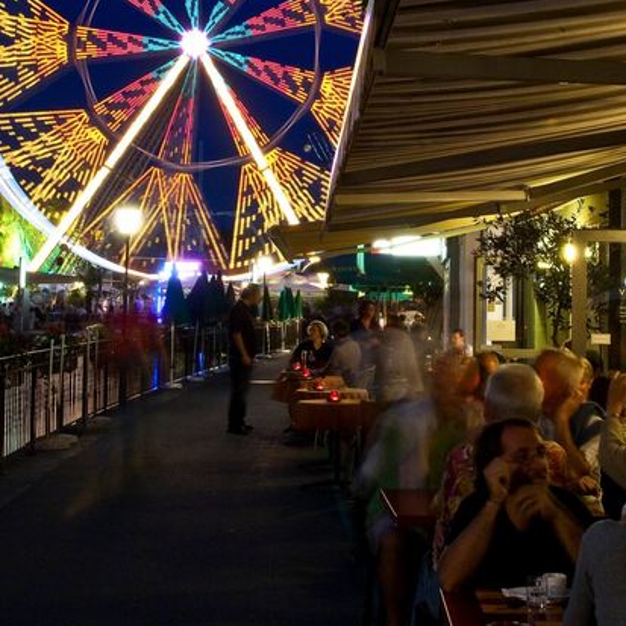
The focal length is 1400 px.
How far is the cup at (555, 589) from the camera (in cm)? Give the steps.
Edges: (555, 572), (555, 602)
True span ≈ 7.9 cm
Apparent span = 602 - 572 = 30 px
Depth = focal length · true span / apparent span = 1400 · 7.9 / 30 = 368.7 cm
